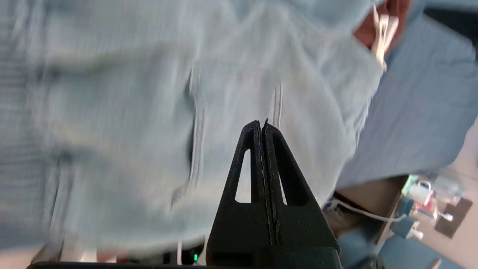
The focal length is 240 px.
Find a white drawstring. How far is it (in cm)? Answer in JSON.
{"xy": [385, 21], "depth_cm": 32.8}
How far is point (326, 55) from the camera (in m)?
0.299
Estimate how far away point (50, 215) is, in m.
0.173
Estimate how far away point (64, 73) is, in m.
0.162
